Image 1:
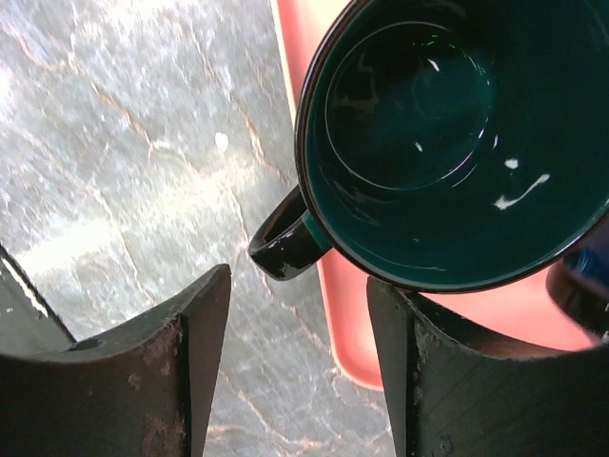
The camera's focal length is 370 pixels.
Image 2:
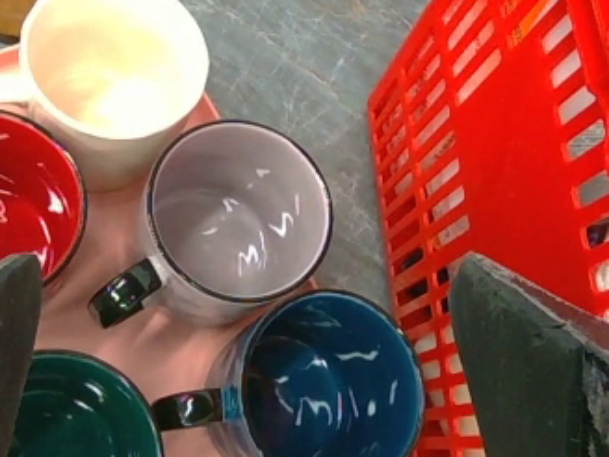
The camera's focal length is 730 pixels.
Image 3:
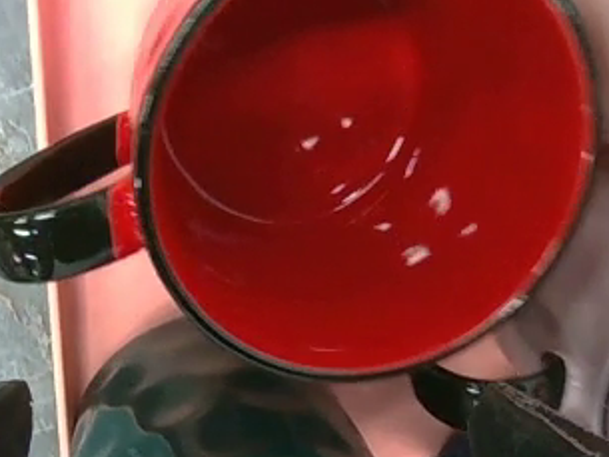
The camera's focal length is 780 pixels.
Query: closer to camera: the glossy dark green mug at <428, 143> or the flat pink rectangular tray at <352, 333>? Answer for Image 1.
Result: The glossy dark green mug.
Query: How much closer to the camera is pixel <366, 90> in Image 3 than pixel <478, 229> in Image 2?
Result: 4.8 inches.
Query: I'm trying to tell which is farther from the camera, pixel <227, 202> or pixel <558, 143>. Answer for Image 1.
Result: Pixel <227, 202>.
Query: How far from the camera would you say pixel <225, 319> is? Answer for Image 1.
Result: Approximately 5.6 inches.
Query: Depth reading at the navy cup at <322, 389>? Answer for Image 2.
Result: Approximately 15.9 inches.
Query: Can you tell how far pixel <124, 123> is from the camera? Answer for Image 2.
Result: Approximately 15.8 inches.
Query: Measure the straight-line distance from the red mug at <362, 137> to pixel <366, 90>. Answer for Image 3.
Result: Approximately 0.5 inches.
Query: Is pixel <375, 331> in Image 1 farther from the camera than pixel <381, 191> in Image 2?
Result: No.
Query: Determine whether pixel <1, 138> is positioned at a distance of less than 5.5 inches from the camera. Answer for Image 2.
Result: No.
